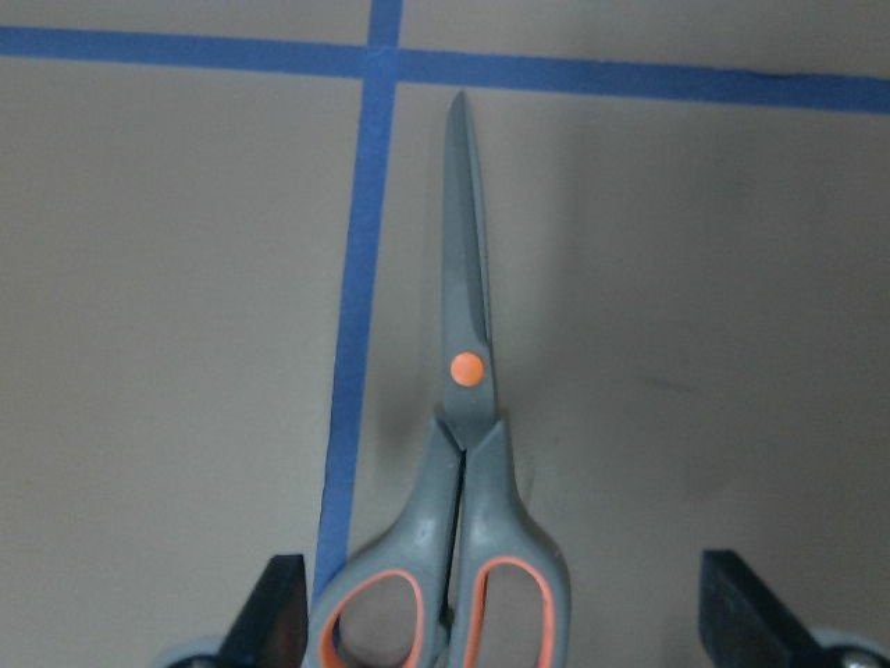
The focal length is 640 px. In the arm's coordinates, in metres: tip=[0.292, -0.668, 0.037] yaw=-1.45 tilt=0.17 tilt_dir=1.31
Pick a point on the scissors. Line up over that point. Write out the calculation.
Scissors: pixel (465, 473)
Where the gripper would land: (507, 524)
Gap right in the picture ≈ -0.012 m
Gap up in the picture ≈ 0.014 m
Picture right, in the arm's axes = (cos(yaw), sin(yaw)) = (cos(-1.45), sin(-1.45)) = (0.121, -0.993)
Picture up, in the arm's axes = (-sin(yaw), cos(yaw)) = (0.993, 0.121)
Move = gap right × picture right + gap up × picture up = -0.012 × (0.121, -0.993) + 0.014 × (0.993, 0.121) = (0.012, 0.014) m
Target = tip + move = (0.292, -0.668) + (0.012, 0.014) = (0.304, -0.654) m
Distance to move = √(0.012² + 0.014²) = 0.018 m
Lined up to begin with (within 0.02 m)? 0.018 < 0.02, so yes
